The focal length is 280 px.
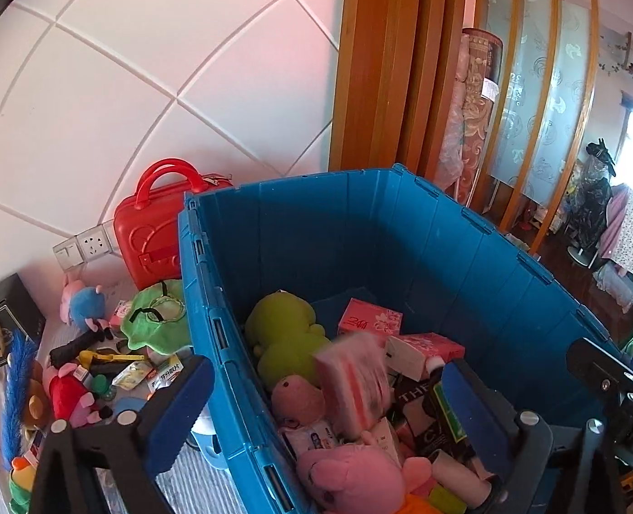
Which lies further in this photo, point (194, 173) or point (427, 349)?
point (194, 173)

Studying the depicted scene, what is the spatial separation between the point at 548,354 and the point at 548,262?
2909 mm

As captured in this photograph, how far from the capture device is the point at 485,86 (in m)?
0.890

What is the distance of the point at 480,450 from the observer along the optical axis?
6.5 cm

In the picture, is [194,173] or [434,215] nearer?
[434,215]

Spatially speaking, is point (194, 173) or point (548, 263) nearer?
point (194, 173)

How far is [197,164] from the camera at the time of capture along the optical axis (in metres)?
0.666

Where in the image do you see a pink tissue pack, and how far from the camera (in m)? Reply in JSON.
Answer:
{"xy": [354, 385], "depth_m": 0.314}

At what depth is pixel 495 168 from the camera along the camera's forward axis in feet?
4.096

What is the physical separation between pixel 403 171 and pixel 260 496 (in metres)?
0.537

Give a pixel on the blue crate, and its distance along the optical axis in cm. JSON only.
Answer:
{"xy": [372, 226], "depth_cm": 58.8}

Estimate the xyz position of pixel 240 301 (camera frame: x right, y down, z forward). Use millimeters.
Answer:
(-153, 89, 544)

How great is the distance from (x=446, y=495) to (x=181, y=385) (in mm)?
327

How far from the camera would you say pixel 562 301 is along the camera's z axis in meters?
0.256

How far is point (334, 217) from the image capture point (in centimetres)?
53.7

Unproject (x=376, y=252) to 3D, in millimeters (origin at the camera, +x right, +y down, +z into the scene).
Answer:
(134, -12, 616)

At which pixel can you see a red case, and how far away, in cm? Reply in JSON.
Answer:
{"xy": [149, 240], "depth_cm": 52.4}

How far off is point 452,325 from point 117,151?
81.3cm

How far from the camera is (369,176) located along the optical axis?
52.5 centimetres

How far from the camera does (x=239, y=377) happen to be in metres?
0.173
